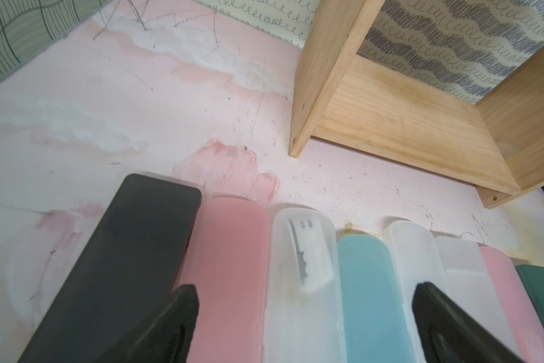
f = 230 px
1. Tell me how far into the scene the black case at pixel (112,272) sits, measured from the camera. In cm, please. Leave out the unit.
17.7
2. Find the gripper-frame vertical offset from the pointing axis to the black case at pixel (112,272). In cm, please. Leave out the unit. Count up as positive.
-6.0
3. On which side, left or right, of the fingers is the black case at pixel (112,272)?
left
